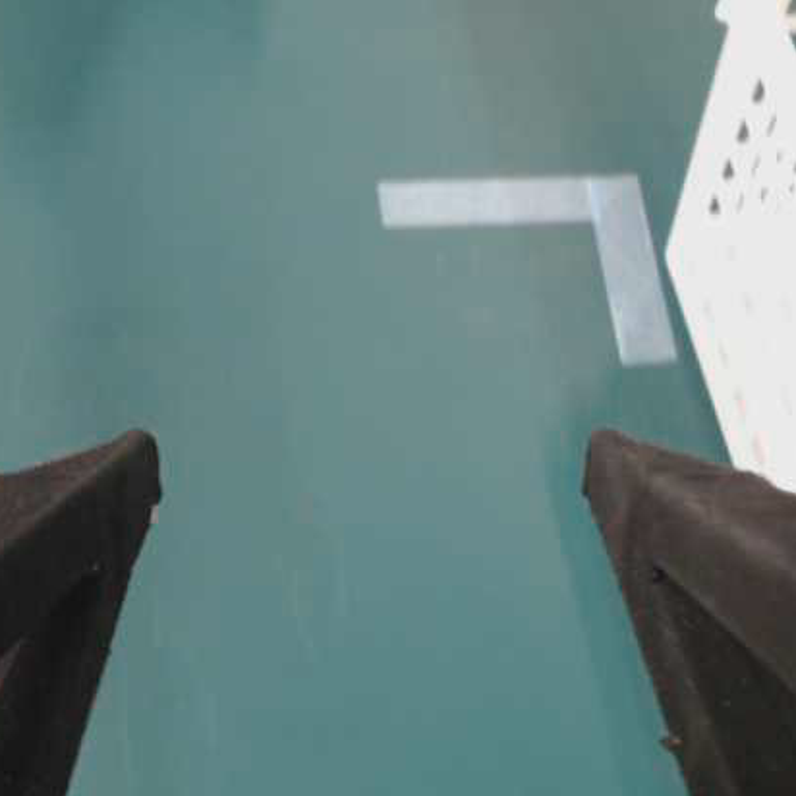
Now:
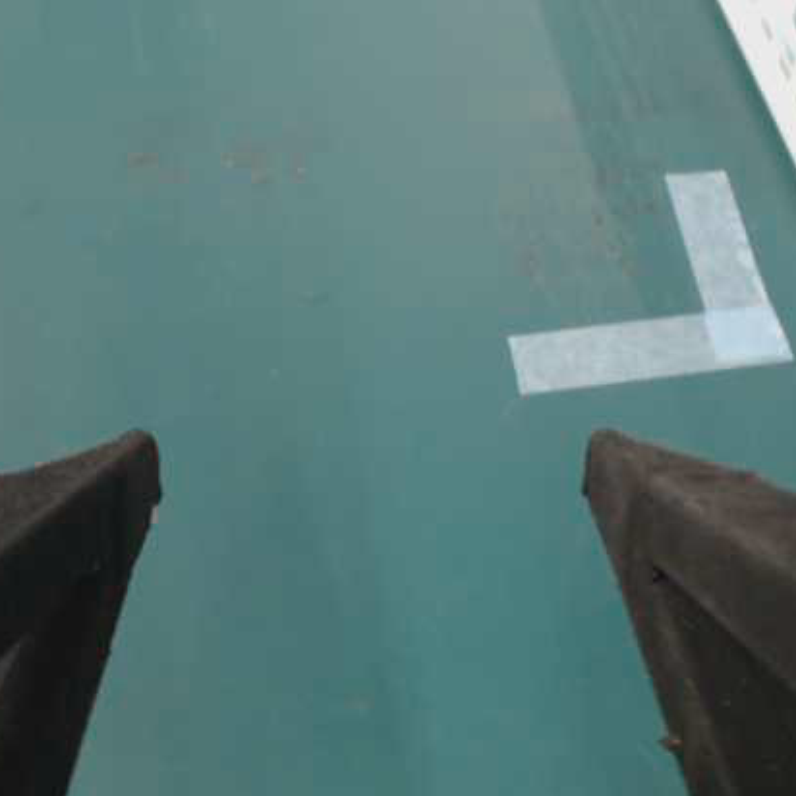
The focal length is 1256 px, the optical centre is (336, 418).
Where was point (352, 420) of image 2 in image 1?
out of view
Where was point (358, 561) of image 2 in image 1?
out of view
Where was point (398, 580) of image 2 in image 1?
out of view
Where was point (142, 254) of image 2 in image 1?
out of view
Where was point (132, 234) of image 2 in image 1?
out of view
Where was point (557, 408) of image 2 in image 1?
out of view
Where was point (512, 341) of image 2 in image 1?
out of view
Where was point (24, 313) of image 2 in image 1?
out of view
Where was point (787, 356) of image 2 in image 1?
out of view
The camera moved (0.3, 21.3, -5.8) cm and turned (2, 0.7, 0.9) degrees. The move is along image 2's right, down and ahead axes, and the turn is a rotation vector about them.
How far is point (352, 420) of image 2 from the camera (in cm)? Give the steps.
Same point in image 1: out of view, so can't triangulate
Depth ≈ 31.5 cm
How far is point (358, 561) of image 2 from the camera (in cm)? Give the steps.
Same point in image 1: out of view, so can't triangulate
Depth ≈ 29.5 cm
